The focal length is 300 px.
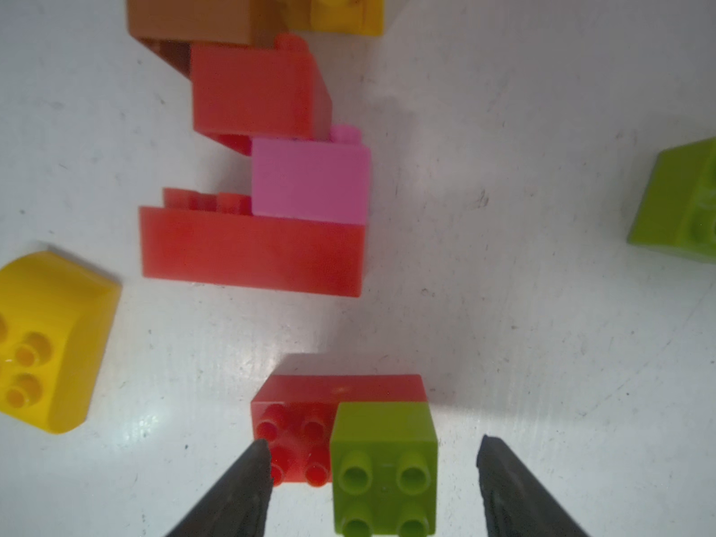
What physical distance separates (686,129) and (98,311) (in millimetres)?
218

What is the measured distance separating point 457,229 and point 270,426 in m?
0.094

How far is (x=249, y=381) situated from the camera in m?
0.122

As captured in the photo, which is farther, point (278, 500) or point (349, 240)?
point (278, 500)

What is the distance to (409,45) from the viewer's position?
103mm

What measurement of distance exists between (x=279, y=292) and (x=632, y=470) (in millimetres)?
164

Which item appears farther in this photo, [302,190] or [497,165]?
[497,165]

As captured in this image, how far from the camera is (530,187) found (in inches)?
4.34

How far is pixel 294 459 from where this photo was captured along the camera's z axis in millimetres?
105

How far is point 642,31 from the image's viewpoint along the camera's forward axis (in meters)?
0.103

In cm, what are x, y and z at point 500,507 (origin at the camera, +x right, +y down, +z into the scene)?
(3.7, 5.9, 7.8)

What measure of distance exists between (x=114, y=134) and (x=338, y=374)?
0.384ft

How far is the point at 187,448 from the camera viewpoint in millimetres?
127

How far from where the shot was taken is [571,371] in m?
0.120

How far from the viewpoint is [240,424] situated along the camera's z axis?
12.5 cm

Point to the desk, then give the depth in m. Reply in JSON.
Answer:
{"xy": [559, 372], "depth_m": 0.120}

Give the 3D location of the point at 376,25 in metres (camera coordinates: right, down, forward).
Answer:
(0.006, -0.072, 0.098)
